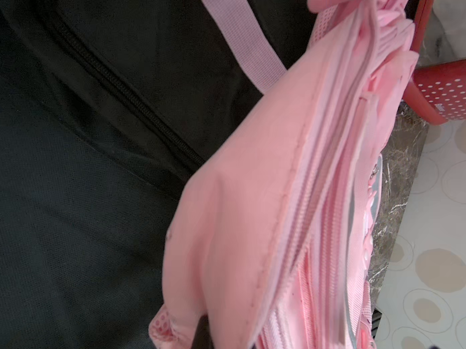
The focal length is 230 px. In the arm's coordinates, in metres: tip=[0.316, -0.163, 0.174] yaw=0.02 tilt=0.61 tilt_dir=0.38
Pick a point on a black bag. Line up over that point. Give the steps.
Black bag: at (71, 103)
Going straight down, the gripper lands at: (149, 232)
Gap right in the picture ≈ -0.039 m
Gap up in the picture ≈ 0.091 m
Picture right, in the arm's axes = (cos(yaw), sin(yaw)) = (cos(0.02), sin(0.02)) = (1.000, 0.020)
Picture up, in the arm's axes = (-sin(yaw), cos(yaw)) = (-0.020, 1.000)
Move = gap right × picture right + gap up × picture up = -0.039 × (1.000, 0.020) + 0.091 × (-0.020, 1.000) = (-0.041, 0.090) m
New position = tip + move = (0.316, -0.163) + (-0.041, 0.090) = (0.275, -0.073) m
Length of the move = √((-0.041)² + 0.090²) = 0.099 m
Lined up before the move (within 0.02 m)? 0.099 ≥ 0.02, so no
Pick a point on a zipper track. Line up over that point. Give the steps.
Zipper track: at (58, 27)
Going straight down, the gripper lands at: (149, 232)
Gap right in the picture ≈ -0.040 m
Gap up in the picture ≈ 0.126 m
Picture right, in the arm's axes = (cos(yaw), sin(yaw)) = (cos(0.02), sin(0.02)) = (1.000, 0.020)
Picture up, in the arm's axes = (-sin(yaw), cos(yaw)) = (-0.020, 1.000)
Move = gap right × picture right + gap up × picture up = -0.040 × (1.000, 0.020) + 0.126 × (-0.020, 1.000) = (-0.043, 0.125) m
New position = tip + move = (0.316, -0.163) + (-0.043, 0.125) = (0.273, -0.038) m
Length of the move = √((-0.043)² + 0.125²) = 0.132 m
Lined up before the move (within 0.02 m)? 0.132 ≥ 0.02, so no
